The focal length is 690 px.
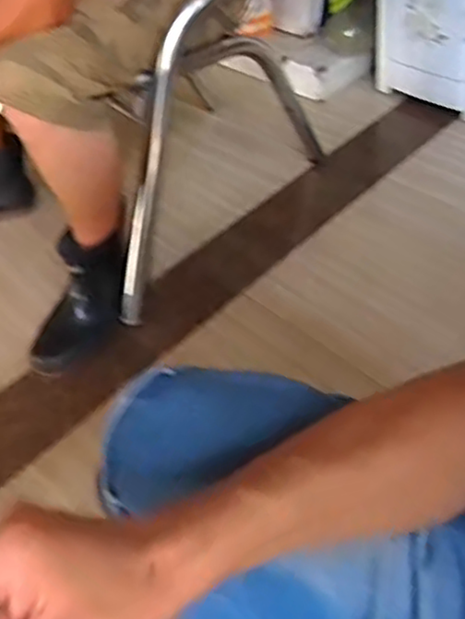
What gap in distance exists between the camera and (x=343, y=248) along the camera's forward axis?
125.9 centimetres

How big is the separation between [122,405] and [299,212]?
37.77 inches

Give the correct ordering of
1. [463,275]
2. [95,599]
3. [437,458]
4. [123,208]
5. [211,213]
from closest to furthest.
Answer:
[95,599] < [437,458] < [123,208] < [463,275] < [211,213]

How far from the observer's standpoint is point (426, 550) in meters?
0.457

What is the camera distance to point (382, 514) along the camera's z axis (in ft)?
1.411

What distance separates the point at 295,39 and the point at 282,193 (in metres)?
0.487

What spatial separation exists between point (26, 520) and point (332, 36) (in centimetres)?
143.7

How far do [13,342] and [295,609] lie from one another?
0.823 metres

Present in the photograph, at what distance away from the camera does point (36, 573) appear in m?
0.344

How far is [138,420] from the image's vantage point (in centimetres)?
49.1

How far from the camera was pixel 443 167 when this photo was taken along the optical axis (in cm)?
138.3

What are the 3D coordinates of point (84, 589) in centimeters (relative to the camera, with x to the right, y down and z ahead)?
(-6.6, 12.2, 35.2)

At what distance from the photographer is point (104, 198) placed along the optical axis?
104.6 centimetres

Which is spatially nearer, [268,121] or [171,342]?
[171,342]

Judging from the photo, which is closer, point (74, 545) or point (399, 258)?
point (74, 545)

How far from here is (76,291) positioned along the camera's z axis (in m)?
1.135

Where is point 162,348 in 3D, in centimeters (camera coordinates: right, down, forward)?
(-11.4, 5.6, 119.7)

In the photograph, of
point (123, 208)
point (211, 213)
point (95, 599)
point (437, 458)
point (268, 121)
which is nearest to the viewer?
point (95, 599)

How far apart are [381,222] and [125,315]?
500 mm

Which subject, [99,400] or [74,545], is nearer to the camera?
[74,545]

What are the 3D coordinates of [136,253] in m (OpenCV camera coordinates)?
(-0.160, -0.099, 1.167)

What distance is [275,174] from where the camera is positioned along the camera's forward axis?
1.465 meters

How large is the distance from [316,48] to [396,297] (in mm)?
708
